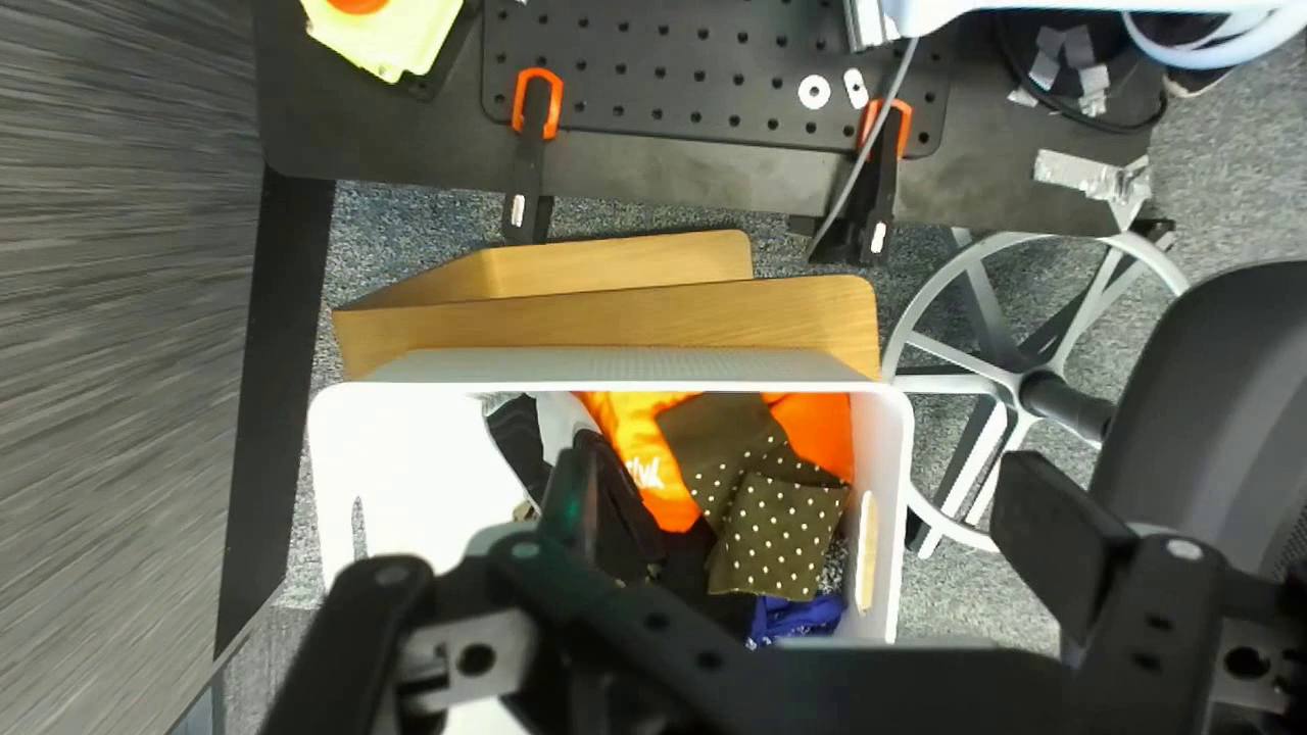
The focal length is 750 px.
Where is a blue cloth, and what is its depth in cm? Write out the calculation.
Pixel: (803, 618)
Edge pixels: (750, 622), (842, 616)
Size in pixels = sqrt((842 - 750)^2 + (622 - 616)^2) = 92 px
Actual size ≈ 7.5 cm
Depth = focal length * actual size / size in pixels = 750 * 7.5 / 92 = 61.1 cm
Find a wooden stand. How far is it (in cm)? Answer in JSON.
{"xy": [614, 314], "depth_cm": 62.1}
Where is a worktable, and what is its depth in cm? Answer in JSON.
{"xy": [387, 143], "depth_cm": 50.9}
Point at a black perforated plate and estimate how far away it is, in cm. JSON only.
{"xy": [679, 95], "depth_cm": 50.2}
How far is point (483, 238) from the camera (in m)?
1.28
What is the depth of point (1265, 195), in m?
1.31
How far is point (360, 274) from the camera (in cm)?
129.4
